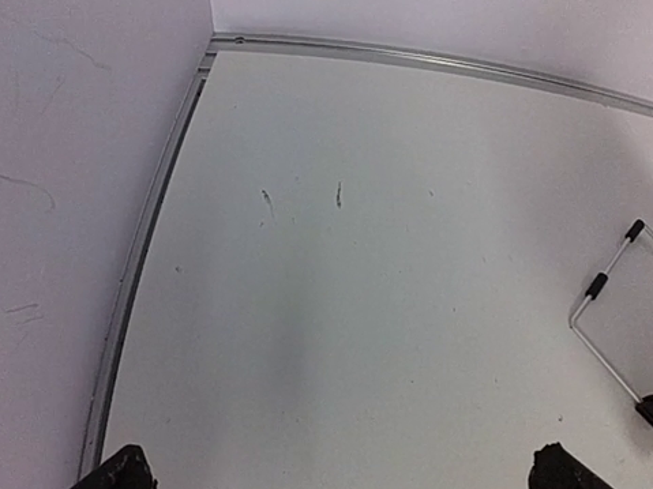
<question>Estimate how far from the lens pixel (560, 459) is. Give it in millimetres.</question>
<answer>around 80 millimetres</answer>
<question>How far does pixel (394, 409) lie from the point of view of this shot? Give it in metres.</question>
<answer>around 0.317 metres</answer>
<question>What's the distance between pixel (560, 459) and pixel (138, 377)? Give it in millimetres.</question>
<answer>around 311 millimetres</answer>
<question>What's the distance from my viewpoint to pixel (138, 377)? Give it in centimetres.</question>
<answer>around 32.0 centimetres</answer>
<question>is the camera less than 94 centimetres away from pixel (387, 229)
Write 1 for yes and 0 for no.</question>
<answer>1</answer>
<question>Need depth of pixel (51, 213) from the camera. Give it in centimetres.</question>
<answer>around 26.9 centimetres</answer>
